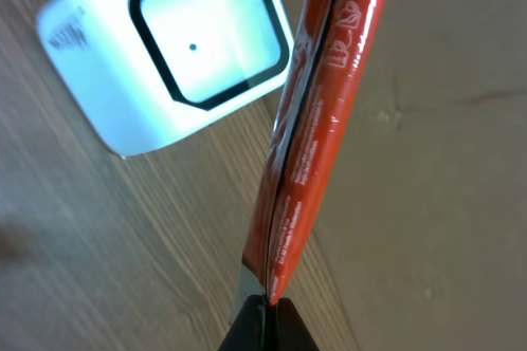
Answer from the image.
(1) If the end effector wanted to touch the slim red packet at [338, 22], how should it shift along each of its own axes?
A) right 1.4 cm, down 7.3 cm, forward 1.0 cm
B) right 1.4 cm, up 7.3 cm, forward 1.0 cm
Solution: B)
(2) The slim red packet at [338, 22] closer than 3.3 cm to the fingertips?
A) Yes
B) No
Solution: B)
